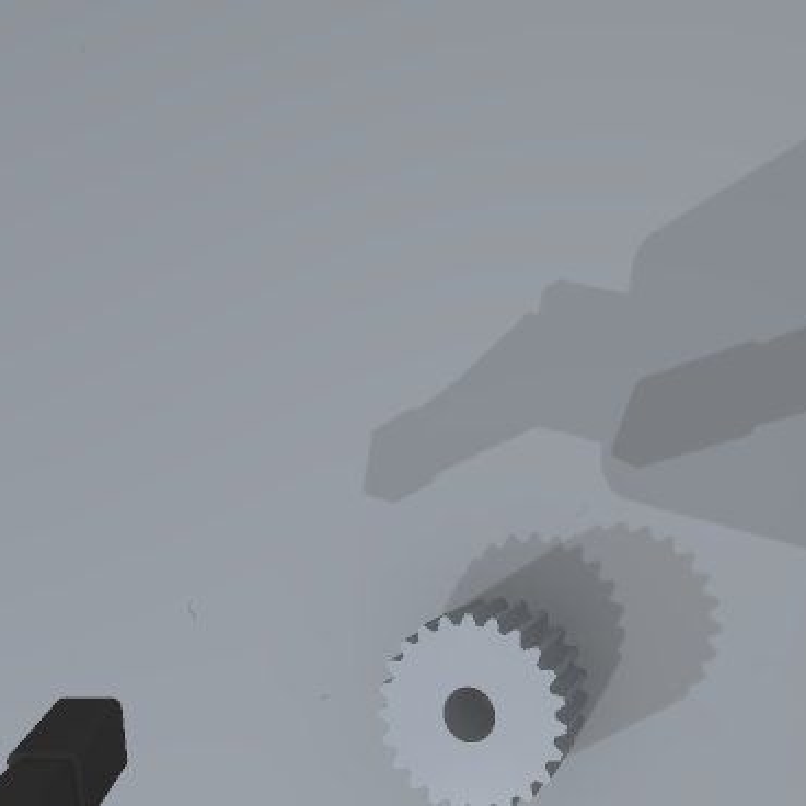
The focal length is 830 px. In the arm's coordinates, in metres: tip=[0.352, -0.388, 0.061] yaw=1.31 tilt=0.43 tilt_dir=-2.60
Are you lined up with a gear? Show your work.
Gear: at (463, 719)
Where the gripper would land: (520, 695)
Offset right in the picture ≈ -0.013 m
Offset up in the picture ≈ -0.008 m
Picture right, in the arm's axes = (cos(yaw), sin(yaw)) = (cos(1.31), sin(1.31)) = (0.258, 0.966)
Picture up, in the arm's axes = (-sin(yaw), cos(yaw)) = (-0.966, 0.258)
Move = offset right * picture right + offset up * picture up = -0.013 * (0.258, 0.966) + (-0.008) * (-0.966, 0.258) = (0.004, -0.015) m
Target = tip + move = (0.352, -0.388) + (0.004, -0.015) = (0.356, -0.403) m
Length of the move = sqrt(0.004^2 + (-0.015)^2) = 0.016 m
Lined up (within 0.02 m)? 0.016 < 0.02, so yes
